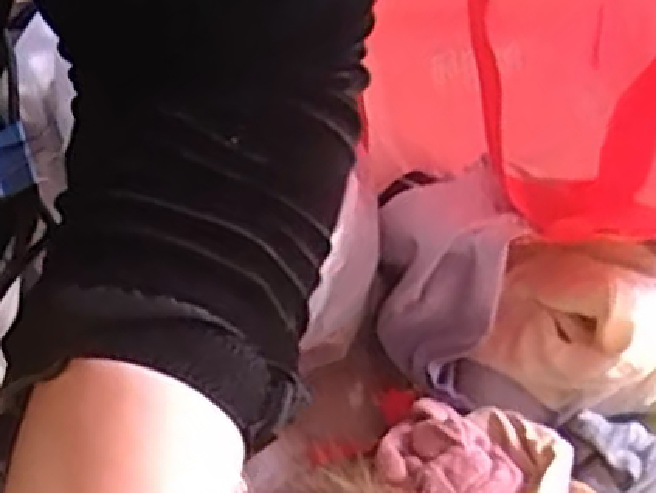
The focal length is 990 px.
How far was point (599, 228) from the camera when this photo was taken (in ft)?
1.636

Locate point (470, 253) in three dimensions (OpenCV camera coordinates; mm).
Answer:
(65, 5, 484)

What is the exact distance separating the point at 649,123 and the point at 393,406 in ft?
0.604

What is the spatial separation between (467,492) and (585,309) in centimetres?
12.8

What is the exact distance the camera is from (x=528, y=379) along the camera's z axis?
0.537m

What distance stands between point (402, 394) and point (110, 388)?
29.4 cm

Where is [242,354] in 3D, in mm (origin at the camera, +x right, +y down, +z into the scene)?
(-24, 30, 273)

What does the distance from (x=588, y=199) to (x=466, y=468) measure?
146mm

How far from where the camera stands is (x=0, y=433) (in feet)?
0.968

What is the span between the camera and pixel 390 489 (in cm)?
45.1

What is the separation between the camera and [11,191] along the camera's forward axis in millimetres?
421

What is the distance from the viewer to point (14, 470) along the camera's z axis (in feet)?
0.847

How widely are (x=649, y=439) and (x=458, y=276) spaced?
0.120m

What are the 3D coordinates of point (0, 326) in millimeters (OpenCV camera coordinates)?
(-147, 35, 430)

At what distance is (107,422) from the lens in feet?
0.819

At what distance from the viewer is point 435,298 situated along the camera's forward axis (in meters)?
0.500

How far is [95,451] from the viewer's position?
246mm
